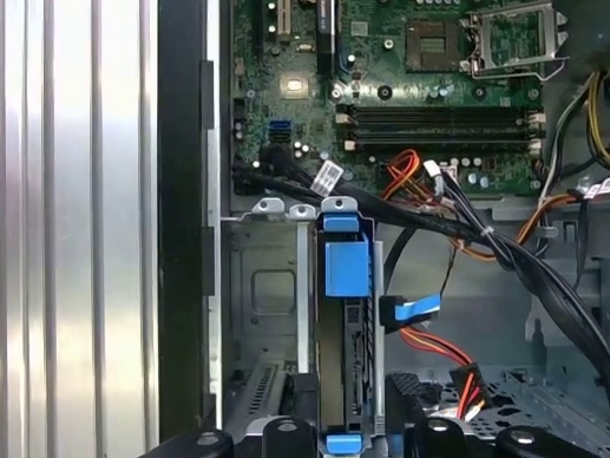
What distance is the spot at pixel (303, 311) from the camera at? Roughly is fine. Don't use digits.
twenty-three centimetres

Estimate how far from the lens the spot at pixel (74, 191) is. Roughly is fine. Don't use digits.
thirty-nine centimetres

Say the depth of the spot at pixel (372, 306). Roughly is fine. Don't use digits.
twenty-three centimetres

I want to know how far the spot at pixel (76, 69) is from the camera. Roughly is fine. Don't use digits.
thirty-nine centimetres

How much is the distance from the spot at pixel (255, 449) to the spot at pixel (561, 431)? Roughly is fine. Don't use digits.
twenty-four centimetres

